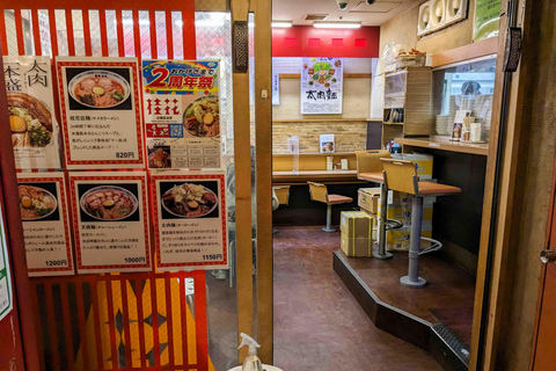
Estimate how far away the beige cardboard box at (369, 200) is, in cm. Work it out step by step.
Endpoints: (370, 187), (370, 213)
Actual size ≈ 33.9 cm
Size in pixels = 213 − 187 = 26 px
Focal length ≈ 370 px
Depth = focal length × actual size / size in pixels = 370 × 33.9 / 26 = 482.4 cm
